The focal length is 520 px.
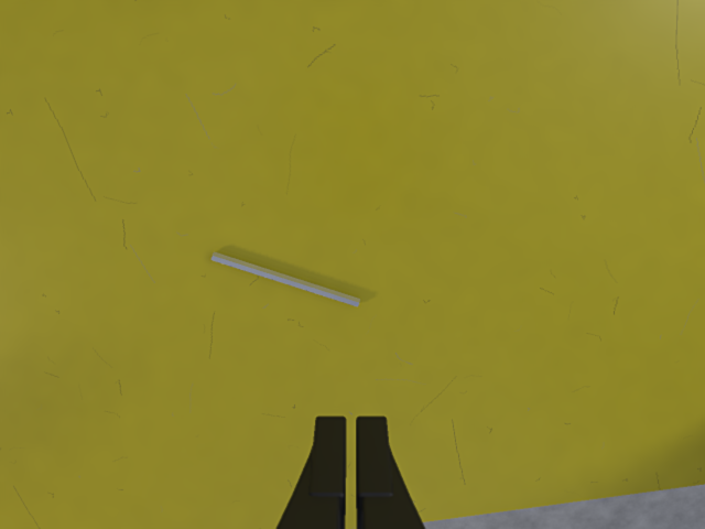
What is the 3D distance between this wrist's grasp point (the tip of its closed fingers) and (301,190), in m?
0.141

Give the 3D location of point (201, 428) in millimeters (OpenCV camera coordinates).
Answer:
(-90, 97, 306)

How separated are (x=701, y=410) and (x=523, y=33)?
0.235 meters

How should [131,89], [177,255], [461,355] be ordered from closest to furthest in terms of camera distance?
[131,89], [177,255], [461,355]

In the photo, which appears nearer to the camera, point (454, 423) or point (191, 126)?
point (191, 126)

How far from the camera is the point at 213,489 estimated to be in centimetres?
32.4

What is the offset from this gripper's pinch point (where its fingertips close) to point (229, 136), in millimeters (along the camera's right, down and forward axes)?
(-57, -107, 102)

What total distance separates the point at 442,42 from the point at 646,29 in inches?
3.43

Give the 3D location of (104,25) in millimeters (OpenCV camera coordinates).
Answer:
(-107, -103, 223)

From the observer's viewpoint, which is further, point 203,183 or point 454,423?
point 454,423

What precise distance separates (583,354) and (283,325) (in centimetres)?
16.5

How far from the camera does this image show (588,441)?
12.07 inches

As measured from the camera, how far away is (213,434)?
308 millimetres

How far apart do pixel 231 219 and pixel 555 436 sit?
0.224m

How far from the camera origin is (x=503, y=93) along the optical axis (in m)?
0.232

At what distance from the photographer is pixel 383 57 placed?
22.7cm

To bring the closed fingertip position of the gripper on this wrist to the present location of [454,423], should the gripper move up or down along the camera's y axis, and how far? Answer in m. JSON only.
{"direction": "down", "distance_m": 0.047}

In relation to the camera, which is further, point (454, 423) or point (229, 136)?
point (454, 423)

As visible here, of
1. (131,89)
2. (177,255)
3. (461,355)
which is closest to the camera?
(131,89)

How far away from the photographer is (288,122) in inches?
9.37

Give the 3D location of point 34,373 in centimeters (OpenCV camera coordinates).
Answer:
(-18.0, 6.1, 29.2)

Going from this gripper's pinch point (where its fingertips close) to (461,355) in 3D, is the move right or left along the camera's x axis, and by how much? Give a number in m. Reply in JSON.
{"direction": "right", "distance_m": 0.060}

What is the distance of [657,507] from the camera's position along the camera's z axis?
1.423 meters

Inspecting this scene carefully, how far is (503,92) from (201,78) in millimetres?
136

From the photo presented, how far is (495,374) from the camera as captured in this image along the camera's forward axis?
28.9 centimetres

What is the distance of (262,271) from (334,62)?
0.106m

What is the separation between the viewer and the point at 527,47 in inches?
8.85
